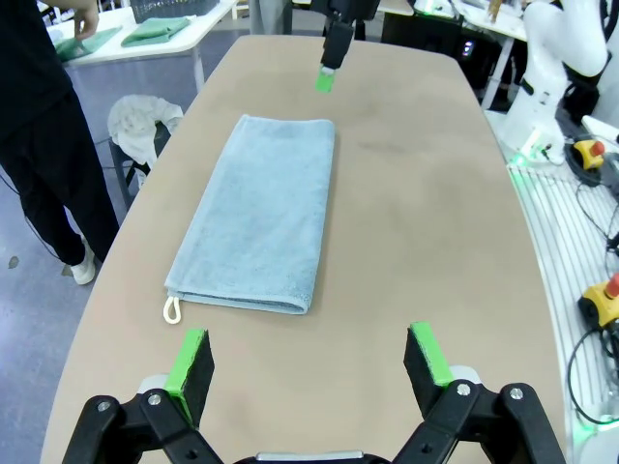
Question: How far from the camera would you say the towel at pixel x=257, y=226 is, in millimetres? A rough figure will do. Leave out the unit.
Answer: 455

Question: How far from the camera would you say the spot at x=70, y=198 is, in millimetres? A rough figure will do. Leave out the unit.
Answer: 885

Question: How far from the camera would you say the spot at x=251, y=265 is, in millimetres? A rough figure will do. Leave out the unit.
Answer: 421

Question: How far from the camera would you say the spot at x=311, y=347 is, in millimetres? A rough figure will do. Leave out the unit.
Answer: 362

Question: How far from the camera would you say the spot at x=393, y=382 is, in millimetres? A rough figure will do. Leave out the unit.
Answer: 341

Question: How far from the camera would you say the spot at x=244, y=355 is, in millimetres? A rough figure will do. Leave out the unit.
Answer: 354

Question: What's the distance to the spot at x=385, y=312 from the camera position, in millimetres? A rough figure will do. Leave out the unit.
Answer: 388

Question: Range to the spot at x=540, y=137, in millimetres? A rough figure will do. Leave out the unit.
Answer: 735

